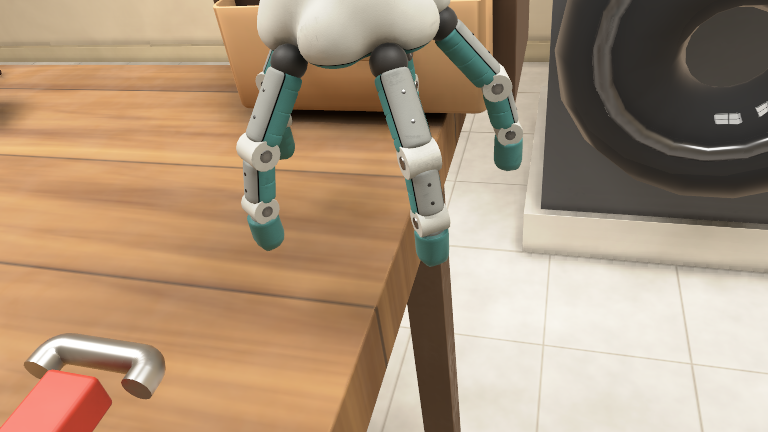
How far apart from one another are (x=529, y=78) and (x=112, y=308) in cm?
215.6

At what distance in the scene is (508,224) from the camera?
1643 mm

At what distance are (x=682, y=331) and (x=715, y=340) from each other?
65 mm

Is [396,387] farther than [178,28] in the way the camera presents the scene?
No

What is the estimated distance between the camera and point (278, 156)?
12.56 inches

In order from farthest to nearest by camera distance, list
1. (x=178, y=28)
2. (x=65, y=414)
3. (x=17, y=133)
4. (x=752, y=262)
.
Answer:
(x=178, y=28), (x=752, y=262), (x=17, y=133), (x=65, y=414)

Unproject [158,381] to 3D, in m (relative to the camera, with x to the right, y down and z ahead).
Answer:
(-0.082, 0.060, 0.213)

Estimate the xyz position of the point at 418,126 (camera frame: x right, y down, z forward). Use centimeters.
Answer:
(1.7, -4.4, 28.7)

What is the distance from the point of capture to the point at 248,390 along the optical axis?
327mm

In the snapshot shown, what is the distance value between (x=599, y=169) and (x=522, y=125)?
2.358 ft

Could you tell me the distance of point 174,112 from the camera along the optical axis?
0.615m

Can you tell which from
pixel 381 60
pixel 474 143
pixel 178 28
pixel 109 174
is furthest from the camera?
pixel 178 28

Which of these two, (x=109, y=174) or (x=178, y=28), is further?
(x=178, y=28)

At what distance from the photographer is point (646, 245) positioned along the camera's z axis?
1434 millimetres

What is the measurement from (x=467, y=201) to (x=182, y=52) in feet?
5.947

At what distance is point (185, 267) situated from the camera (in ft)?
1.365

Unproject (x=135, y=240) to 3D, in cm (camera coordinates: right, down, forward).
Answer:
(-18.9, 1.9, 44.8)

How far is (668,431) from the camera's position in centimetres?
111.7

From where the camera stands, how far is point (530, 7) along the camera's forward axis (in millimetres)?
2326

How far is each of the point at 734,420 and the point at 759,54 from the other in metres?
0.696

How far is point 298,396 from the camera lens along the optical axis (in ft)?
1.049

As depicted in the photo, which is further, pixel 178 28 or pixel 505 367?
pixel 178 28

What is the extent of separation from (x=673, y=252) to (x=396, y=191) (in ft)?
3.920
